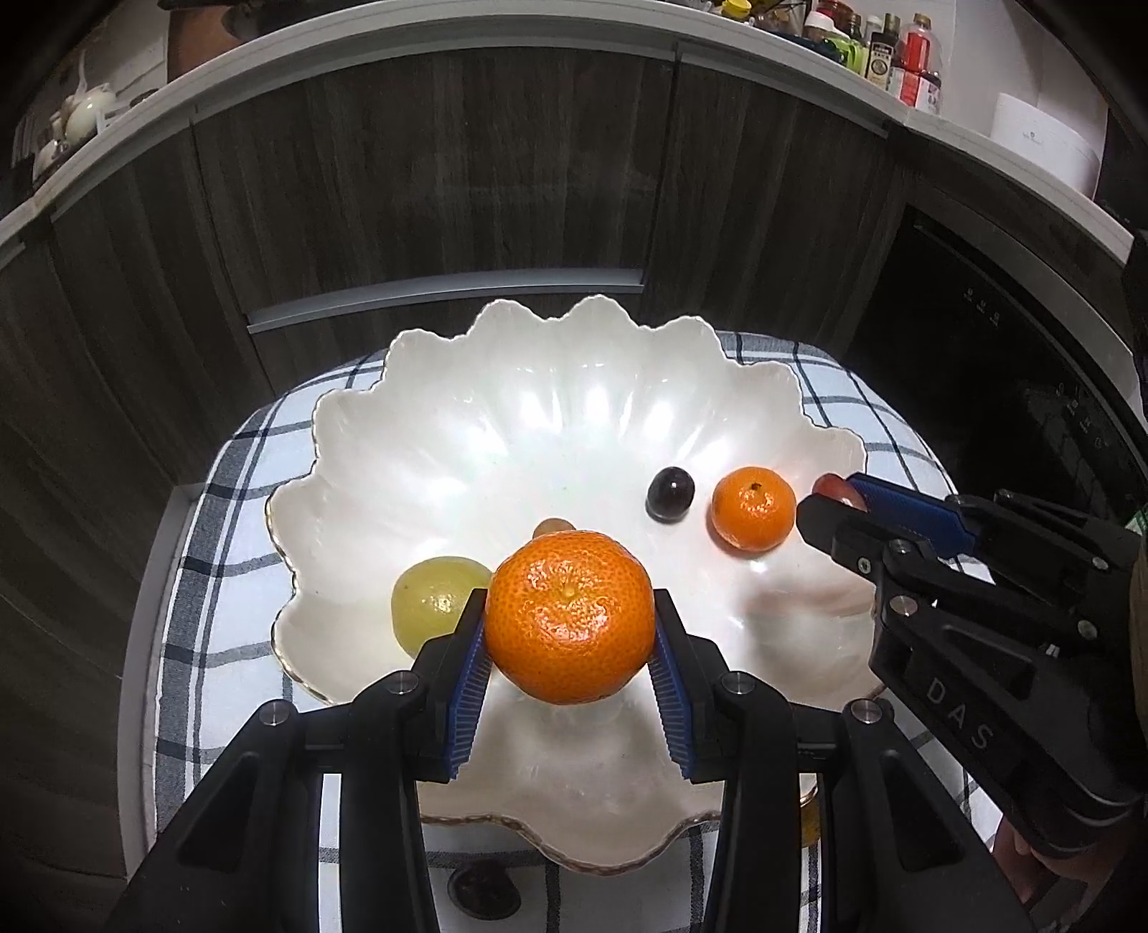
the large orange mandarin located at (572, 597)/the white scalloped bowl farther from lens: The white scalloped bowl
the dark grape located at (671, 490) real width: 25mm
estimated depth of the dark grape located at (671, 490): 225mm
